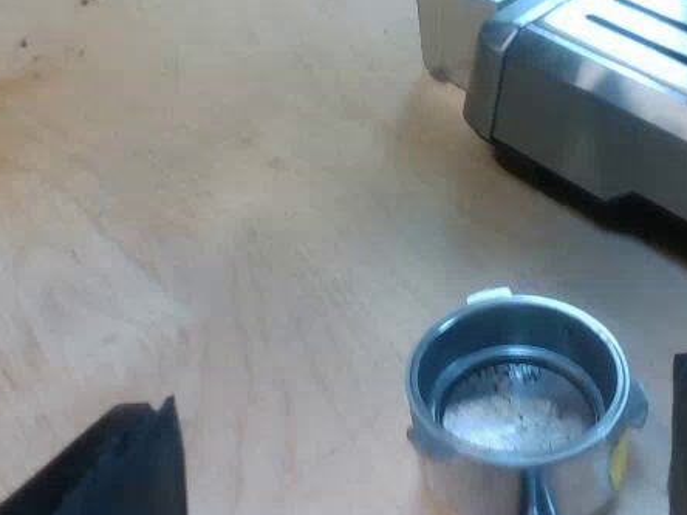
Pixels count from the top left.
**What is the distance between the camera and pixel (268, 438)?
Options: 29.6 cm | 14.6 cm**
29.6 cm

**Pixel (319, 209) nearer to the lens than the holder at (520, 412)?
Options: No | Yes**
No

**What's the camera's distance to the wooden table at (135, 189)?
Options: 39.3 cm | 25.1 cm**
39.3 cm

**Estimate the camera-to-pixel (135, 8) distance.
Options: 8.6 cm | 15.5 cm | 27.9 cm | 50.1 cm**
50.1 cm

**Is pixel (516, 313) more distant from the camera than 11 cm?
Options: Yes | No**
Yes

